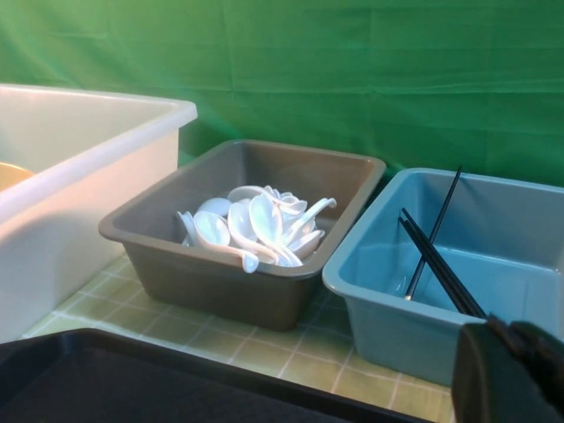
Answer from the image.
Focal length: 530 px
The scene depth at the blue box seen at <418, 336> is 40.9 cm.
The scene depth at the chopsticks seen at <438, 265> is 50.9 cm.
The scene depth at the green curtain seen at <386, 76> is 60.8 cm.
